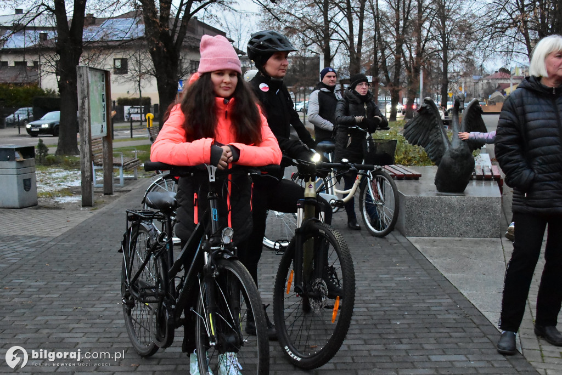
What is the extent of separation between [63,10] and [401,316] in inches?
641

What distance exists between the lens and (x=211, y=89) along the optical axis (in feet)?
11.0

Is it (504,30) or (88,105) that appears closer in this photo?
(88,105)

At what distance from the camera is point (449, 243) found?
7.24m

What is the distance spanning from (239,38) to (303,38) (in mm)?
13989

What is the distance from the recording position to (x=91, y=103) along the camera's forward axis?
419 inches

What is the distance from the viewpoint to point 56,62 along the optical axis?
19781 millimetres

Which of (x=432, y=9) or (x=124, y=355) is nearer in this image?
(x=124, y=355)

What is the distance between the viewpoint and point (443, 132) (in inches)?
301

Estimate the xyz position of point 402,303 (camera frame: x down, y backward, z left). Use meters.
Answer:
(0.95, -5.14, -1.00)

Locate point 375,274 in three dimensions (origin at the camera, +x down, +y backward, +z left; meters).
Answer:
(0.85, -6.06, -0.92)

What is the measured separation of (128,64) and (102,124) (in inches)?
2061

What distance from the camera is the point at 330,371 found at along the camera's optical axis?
3.79 m

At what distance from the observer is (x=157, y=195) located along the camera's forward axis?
3695 millimetres

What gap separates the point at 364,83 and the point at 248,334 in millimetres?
5565

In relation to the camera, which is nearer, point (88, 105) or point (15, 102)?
point (88, 105)

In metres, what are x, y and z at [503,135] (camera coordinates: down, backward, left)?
(-0.34, -4.05, -1.44)

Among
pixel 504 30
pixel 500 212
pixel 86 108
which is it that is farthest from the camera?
pixel 504 30

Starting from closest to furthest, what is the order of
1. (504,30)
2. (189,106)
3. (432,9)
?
(189,106) → (504,30) → (432,9)

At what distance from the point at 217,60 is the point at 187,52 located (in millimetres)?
49175

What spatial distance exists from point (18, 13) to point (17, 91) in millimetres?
31516

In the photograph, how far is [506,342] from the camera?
4059mm

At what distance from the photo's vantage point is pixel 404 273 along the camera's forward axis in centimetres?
607
